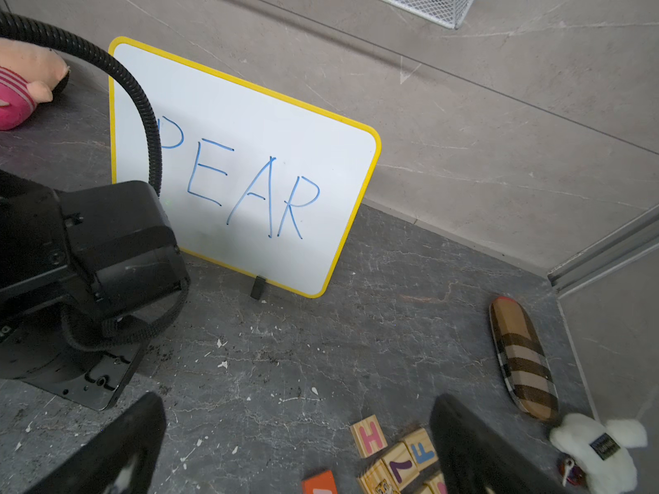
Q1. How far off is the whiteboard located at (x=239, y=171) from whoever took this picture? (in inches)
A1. 12.2

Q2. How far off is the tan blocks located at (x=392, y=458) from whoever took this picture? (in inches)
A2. 11.9

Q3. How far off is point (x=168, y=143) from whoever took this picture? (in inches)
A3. 11.9

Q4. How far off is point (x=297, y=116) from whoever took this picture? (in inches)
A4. 11.2

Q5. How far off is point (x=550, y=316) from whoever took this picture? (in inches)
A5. 20.6

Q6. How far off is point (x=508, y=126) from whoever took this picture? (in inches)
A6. 17.7

